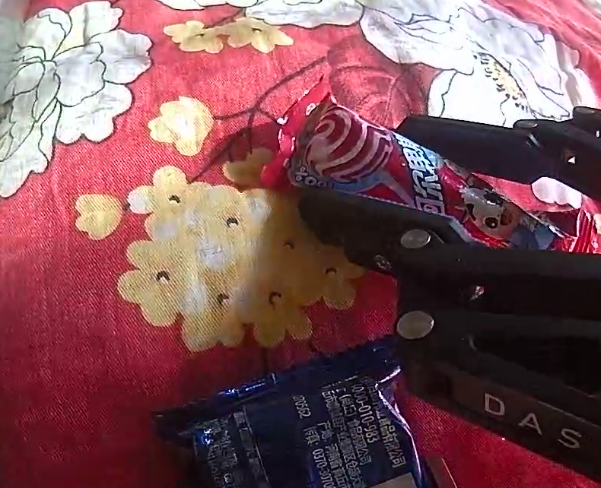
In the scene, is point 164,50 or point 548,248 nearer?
point 548,248

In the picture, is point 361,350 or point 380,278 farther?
point 380,278

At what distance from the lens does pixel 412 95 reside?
0.567ft

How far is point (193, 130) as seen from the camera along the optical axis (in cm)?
14.7

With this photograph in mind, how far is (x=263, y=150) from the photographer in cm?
14.8

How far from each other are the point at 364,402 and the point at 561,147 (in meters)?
0.101

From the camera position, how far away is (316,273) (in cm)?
13.4

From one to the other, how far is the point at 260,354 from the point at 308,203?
0.148 ft

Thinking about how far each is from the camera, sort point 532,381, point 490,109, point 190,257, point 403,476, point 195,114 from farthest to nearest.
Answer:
point 490,109
point 195,114
point 190,257
point 403,476
point 532,381

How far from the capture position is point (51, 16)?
17.6 centimetres

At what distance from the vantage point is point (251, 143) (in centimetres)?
14.9

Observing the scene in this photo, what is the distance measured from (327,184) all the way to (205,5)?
0.114 m

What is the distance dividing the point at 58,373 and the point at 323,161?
3.67 inches

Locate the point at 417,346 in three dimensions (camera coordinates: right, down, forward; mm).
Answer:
(21, 18, 82)

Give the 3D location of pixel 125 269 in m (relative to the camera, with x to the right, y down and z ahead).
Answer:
(-0.048, 0.005, 0.122)

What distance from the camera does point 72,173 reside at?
0.439 feet

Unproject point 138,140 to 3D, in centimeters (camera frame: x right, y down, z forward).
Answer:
(-5.1, -3.5, 14.2)

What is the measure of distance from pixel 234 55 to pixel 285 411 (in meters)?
0.129

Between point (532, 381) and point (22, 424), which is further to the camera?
point (22, 424)

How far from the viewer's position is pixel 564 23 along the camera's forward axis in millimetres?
273

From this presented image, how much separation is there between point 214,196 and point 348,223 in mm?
41

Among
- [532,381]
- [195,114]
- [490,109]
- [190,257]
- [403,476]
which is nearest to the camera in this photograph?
[532,381]

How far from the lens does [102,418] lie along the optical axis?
10.4 centimetres
